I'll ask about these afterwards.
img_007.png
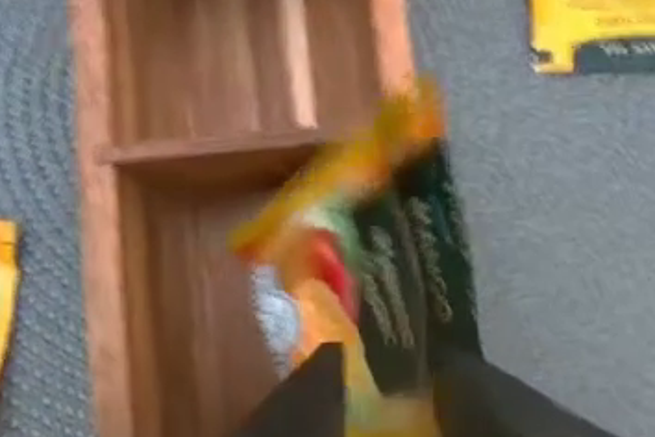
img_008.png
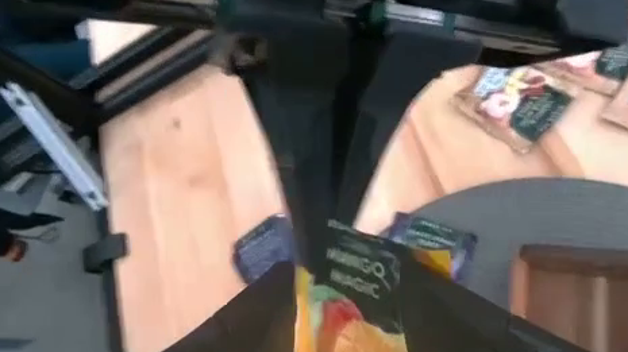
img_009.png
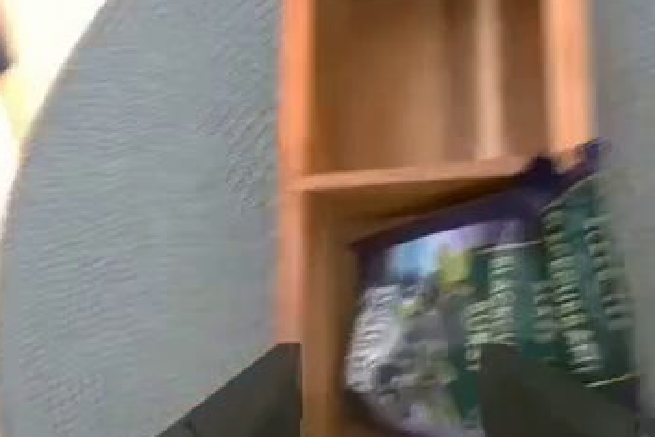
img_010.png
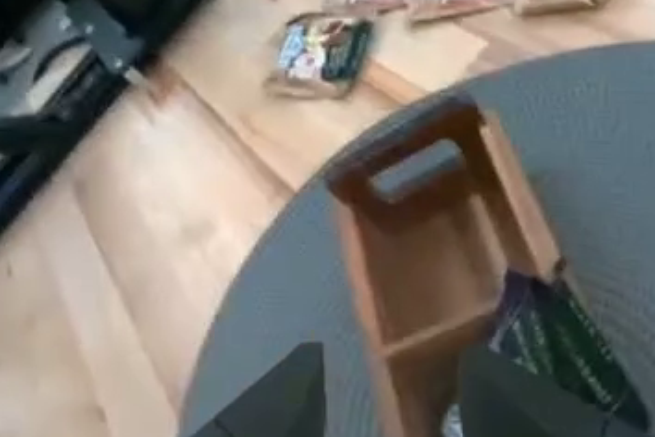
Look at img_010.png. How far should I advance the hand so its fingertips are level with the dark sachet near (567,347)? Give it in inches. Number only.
2.4

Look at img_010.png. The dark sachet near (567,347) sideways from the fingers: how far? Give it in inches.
right 2.2

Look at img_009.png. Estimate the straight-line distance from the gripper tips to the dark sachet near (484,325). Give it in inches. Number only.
1.5

